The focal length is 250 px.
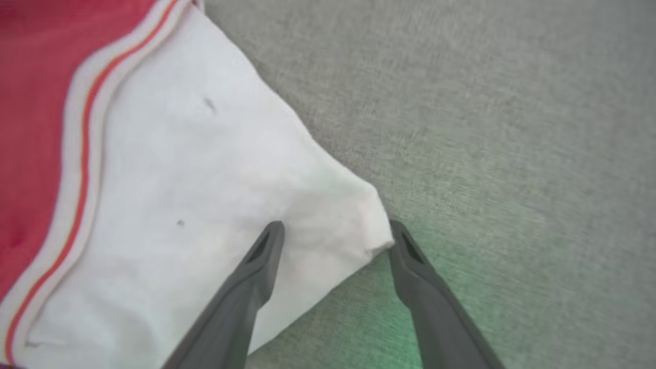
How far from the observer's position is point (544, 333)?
0.10 m

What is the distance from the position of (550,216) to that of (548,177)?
1.7cm

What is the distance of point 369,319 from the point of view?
10.0cm

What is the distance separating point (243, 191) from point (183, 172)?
2.5 centimetres

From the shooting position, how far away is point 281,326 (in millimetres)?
100

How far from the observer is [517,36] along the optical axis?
0.12 m

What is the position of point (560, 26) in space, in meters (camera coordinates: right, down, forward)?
(0.116, -0.078, 0.121)

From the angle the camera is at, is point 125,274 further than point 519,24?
No

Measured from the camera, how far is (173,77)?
0.10 metres

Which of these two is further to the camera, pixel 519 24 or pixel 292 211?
pixel 519 24

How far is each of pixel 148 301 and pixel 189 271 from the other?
0.02 m

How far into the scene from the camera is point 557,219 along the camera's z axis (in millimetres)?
106

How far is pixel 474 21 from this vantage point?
0.384ft

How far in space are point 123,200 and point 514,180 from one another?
0.518 ft

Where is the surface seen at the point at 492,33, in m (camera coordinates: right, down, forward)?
(0.077, -0.070, 0.117)

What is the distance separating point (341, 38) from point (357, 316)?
0.12 meters

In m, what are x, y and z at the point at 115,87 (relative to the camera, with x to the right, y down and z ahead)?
(-0.087, -0.039, 0.102)

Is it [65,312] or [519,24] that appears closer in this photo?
[65,312]

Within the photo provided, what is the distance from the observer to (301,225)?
0.10 metres

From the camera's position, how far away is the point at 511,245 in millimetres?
104

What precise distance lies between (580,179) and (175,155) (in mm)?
172
